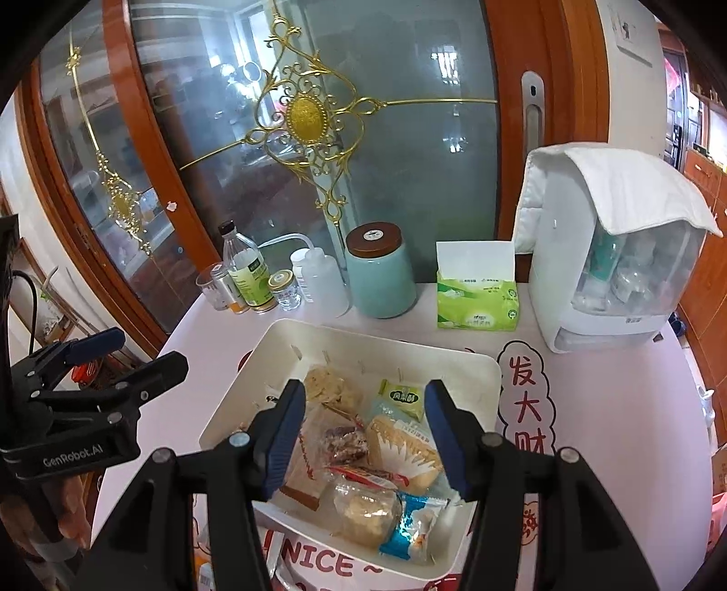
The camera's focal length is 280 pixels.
Question: How far does the blue packet at (416, 528) lie from the point of view of this shot in inches?
Answer: 8.0

Question: What's the depth to the point at (531, 221) in inches?
Answer: 13.4

Question: Please tell me the depth of the point at (251, 275) as seen from the camera. Give it in inches.
Answer: 18.9

Question: Which object lies further away from the lens, the point at (182, 416) or the tray at (381, 344)?
Answer: point at (182, 416)

Question: What's the camera depth reading for the red-wrapped snack at (348, 443) in inches?
Answer: 10.9

